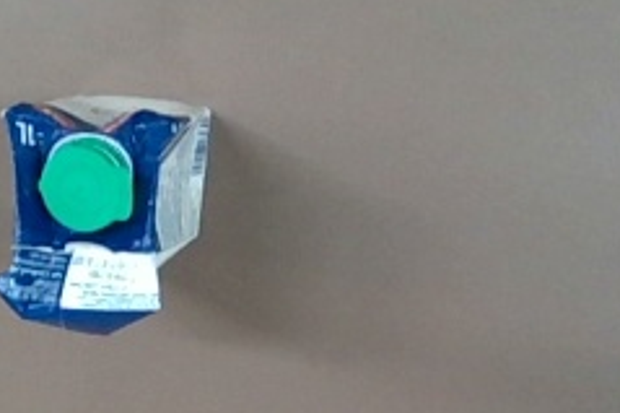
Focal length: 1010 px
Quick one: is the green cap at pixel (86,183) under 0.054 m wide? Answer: yes
